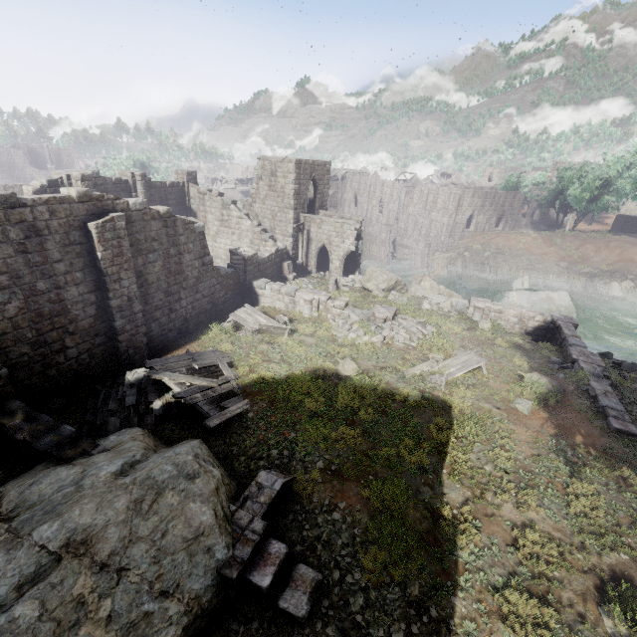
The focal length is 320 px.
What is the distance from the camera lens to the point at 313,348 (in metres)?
16.6

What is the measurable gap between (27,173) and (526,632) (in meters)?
95.9

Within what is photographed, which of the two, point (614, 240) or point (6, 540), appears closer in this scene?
point (6, 540)

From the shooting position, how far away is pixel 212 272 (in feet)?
61.4

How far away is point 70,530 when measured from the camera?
6297 mm

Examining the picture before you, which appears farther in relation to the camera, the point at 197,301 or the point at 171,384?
the point at 197,301

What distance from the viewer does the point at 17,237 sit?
393 inches

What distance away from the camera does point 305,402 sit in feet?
40.8

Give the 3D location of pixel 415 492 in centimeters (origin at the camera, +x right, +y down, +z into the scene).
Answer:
(276, 495, 907)

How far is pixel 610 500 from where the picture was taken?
8906 mm

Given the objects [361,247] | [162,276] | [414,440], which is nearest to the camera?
[414,440]

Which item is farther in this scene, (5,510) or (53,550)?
(5,510)

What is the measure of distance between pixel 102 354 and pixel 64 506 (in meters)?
8.07

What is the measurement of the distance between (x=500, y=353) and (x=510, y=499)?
9.04m

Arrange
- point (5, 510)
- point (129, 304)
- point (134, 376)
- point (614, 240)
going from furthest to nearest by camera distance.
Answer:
1. point (614, 240)
2. point (129, 304)
3. point (134, 376)
4. point (5, 510)

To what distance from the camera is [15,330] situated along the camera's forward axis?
1057 cm

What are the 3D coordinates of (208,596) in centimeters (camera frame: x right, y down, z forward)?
(-215, 545, 624)

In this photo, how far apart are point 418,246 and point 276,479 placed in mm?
44808

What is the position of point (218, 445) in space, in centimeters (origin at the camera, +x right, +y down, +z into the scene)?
(-331, 421, 1055)

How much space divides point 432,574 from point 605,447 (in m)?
8.00

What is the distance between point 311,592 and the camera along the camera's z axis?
6.64 metres

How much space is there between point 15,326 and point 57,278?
2.02 m

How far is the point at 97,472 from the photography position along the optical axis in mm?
7672
